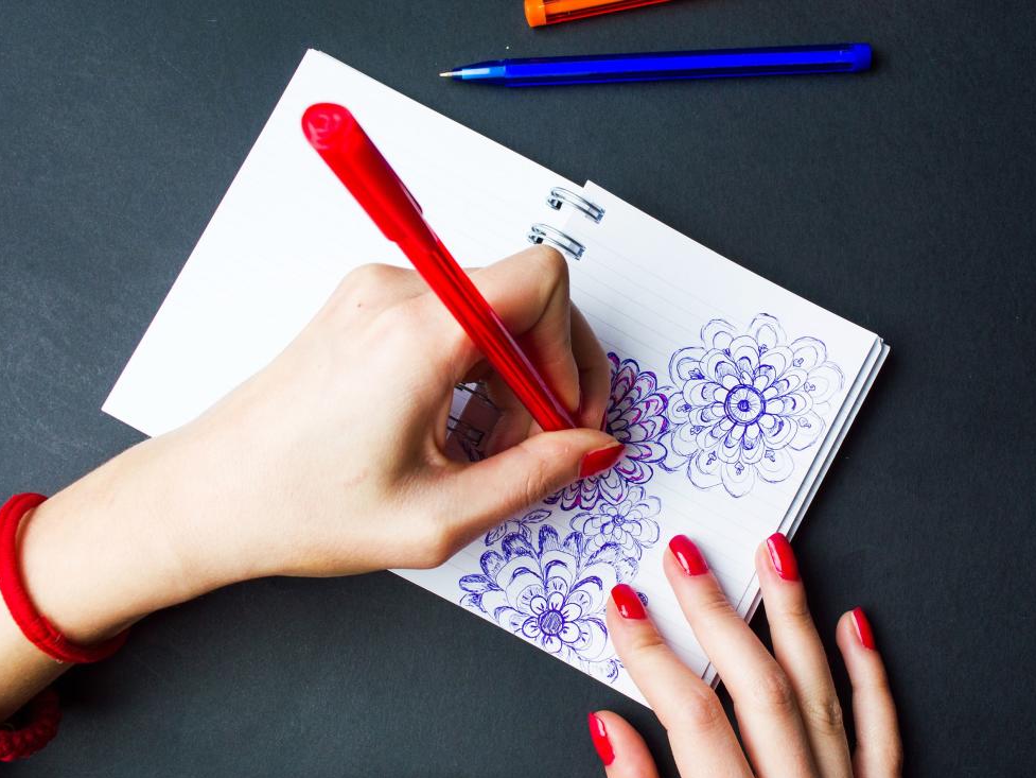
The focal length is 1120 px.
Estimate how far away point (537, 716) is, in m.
0.419
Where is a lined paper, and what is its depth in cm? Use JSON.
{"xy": [484, 224], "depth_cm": 41.1}
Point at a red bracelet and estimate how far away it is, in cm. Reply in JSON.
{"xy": [22, 599], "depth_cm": 36.4}
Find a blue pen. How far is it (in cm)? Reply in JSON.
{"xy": [669, 66], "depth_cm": 41.1}
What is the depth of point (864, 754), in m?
0.420
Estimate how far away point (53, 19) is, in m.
0.415
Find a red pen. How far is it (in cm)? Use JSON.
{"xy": [427, 255], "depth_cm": 28.4}
